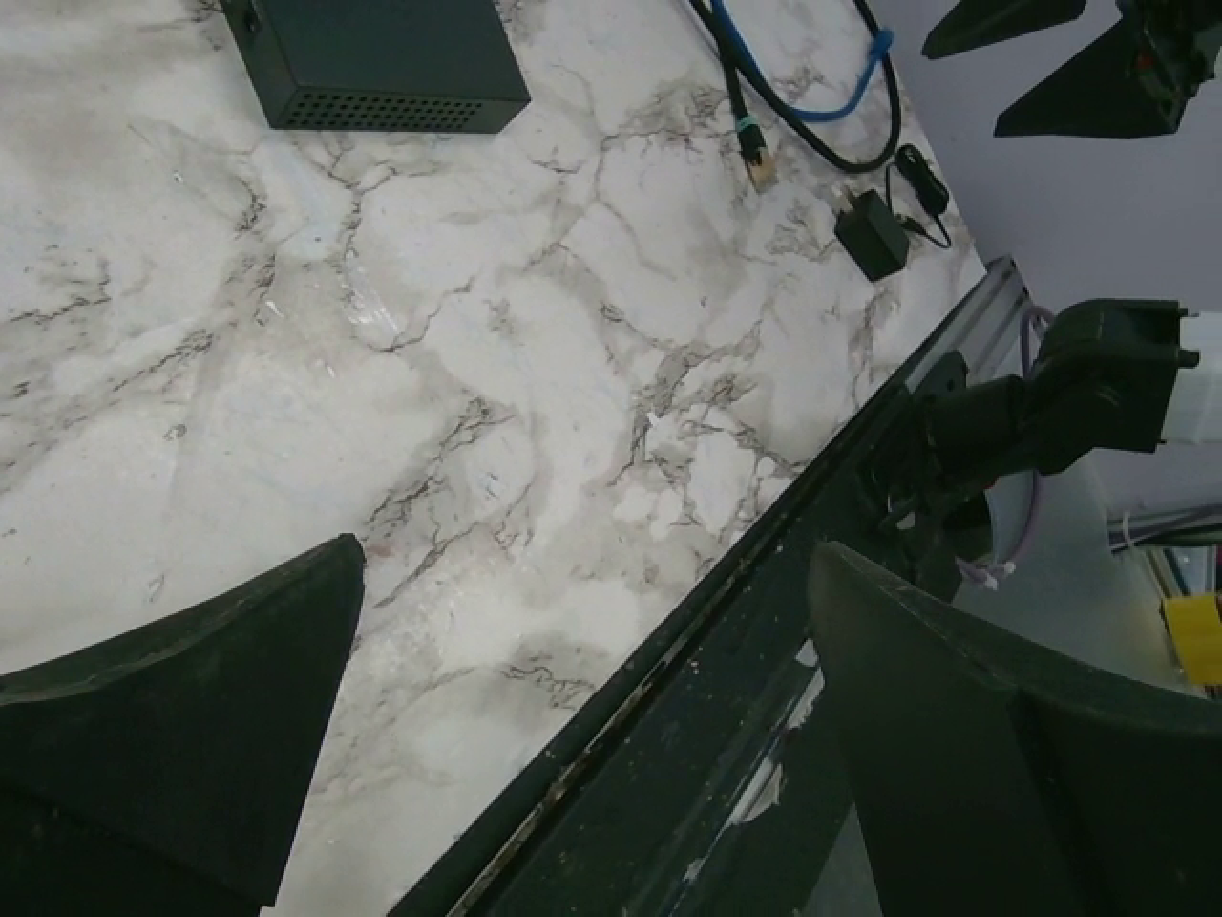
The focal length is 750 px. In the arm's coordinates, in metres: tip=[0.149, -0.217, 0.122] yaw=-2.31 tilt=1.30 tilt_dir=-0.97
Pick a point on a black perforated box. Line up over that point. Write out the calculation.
Black perforated box: at (333, 65)
Going straight down, the gripper lands at: (358, 621)
Offset right in the picture ~ -0.042 m
Offset up in the picture ~ 0.170 m
Picture right, in the arm's axes = (cos(yaw), sin(yaw)) = (cos(-2.31), sin(-2.31)) = (-0.674, -0.739)
Picture up, in the arm's axes = (-sin(yaw), cos(yaw)) = (0.739, -0.674)
Move = offset right * picture right + offset up * picture up = -0.042 * (-0.674, -0.739) + 0.170 * (0.739, -0.674) = (0.154, -0.084) m
New position = tip + move = (0.149, -0.217) + (0.154, -0.084) = (0.303, -0.301) m
Length of the move = sqrt(0.154**2 + (-0.084)**2) = 0.175 m
Lined up already (within 0.02 m)? 0.175 >= 0.02, so no
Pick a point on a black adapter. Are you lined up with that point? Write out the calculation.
Black adapter: at (871, 234)
Going straight down, the gripper lands at: (358, 621)
Offset right in the picture ~ 0.304 m
Offset up in the picture ~ 0.277 m
Picture right, in the arm's axes = (cos(yaw), sin(yaw)) = (cos(-2.31), sin(-2.31)) = (-0.674, -0.739)
Picture up, in the arm's axes = (-sin(yaw), cos(yaw)) = (0.739, -0.674)
Move = offset right * picture right + offset up * picture up = 0.304 * (-0.674, -0.739) + 0.277 * (0.739, -0.674) = (0.000, -0.411) m
New position = tip + move = (0.149, -0.217) + (0.000, -0.411) = (0.149, -0.628) m
Length of the move = sqrt(0.000**2 + (-0.411)**2) = 0.411 m
Lined up (within 0.02 m)? 0.411 >= 0.02, so no
